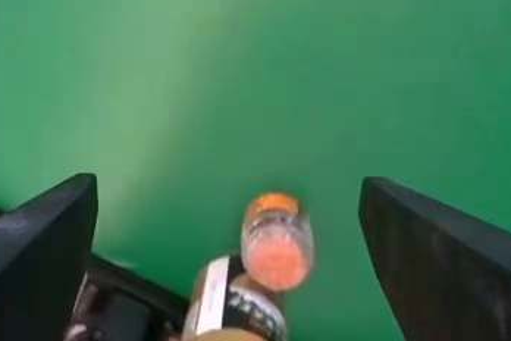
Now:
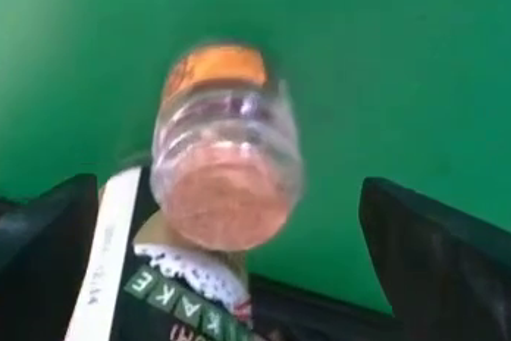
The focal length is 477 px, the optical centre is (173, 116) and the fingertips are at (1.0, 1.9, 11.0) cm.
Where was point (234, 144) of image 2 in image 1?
[282, 235]
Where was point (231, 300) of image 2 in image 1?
[277, 319]
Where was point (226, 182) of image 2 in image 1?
[277, 253]
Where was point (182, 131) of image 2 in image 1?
[256, 229]
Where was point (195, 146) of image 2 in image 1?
[262, 235]
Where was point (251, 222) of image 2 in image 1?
[288, 273]
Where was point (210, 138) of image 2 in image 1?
[270, 232]
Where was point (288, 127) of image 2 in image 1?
[308, 233]
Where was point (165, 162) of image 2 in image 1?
[248, 242]
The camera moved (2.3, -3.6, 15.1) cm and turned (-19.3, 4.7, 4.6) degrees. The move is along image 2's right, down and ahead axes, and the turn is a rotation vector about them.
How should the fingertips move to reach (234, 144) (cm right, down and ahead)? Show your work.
Same point in image 1: (282, 235)
Lens distortion: small
Corrected for the turn = (282, 235) rotated by (19.3, -4.7, -4.6) degrees = (242, 64)
Shift in y = 64 - 144 = -80 px
Pixels from centre = 64 - 116 = -52 px
Depth = (focal length * move down - pixels from centre * move ahead) / shift = (477 * (-3.6) - (-52) * 15.1) / (-80) = (-1717.2 - (-785.2)) / (-80) = -932 / (-80) = 11.7 cm
Right of the camera = (x - centre x) * depth / focal length = (234 - 173) * 11.7 / 477 = 1.5 cm
Down from the camera = (y - centre y) * depth / focal length = (144 - 116) * 11.7 / 477 = 0.7 cm
From the fingertips = (right, down, depth) - fingertips = (1.5, 0.7, 11.7) - (1.0, 1.9, 11.0) = (0.5, -1.2, 0.7) cm
Is that point where the fingertips would close? maybe
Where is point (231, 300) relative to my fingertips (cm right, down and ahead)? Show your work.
Same point in image 1: (277, 319)
Lens distortion: small
Corrected for the turn = (277, 319) rotated by (19.3, -4.7, -4.6) degrees = (238, 139)
Shift in y = 139 - 300 = -161 px
Pixels from centre = 139 - 116 = 23 px
Depth = (focal length * move down - pixels from centre * move ahead) / shift = (477 * (-3.6) - 23 * 15.1) / (-161) = (-1717.2 - 347.3) / (-161) = -2064.5 / (-161) = 12.8 cm
Right of the camera = (x - centre x) * depth / focal length = (231 - 173) * 12.8 / 477 = 1.6 cm
Down from the camera = (y - centre y) * depth / focal length = (300 - 116) * 12.8 / 477 = 4.9 cm
From the fingertips = (right, down, depth) - fingertips = (1.6, 4.9, 12.8) - (1.0, 1.9, 11.0) = (0.6, 3.0, 1.8) cm
Is that point where the fingertips would close? no
